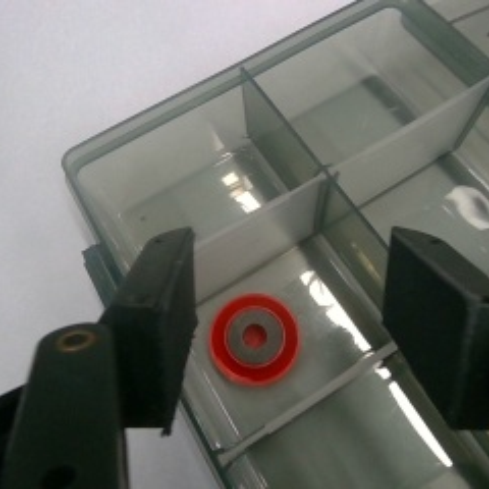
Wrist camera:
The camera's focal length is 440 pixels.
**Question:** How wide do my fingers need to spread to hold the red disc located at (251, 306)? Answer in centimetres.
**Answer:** 2.8 centimetres

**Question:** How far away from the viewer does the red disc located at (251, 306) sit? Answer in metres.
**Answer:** 0.143 metres

